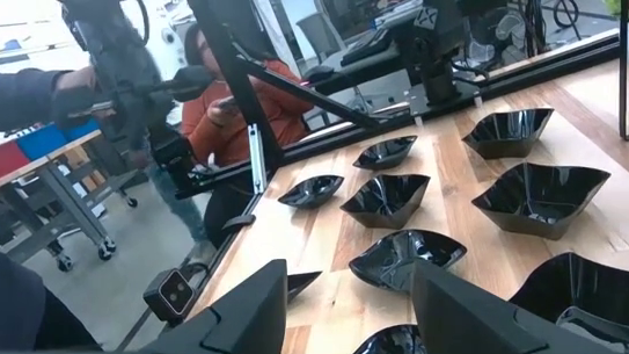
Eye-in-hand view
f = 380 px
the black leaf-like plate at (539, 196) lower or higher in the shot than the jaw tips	higher
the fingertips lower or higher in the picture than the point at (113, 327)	higher
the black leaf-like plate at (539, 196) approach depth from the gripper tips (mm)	262
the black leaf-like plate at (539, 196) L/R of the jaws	right
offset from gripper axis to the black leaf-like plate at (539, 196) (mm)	right by 213, then down by 62
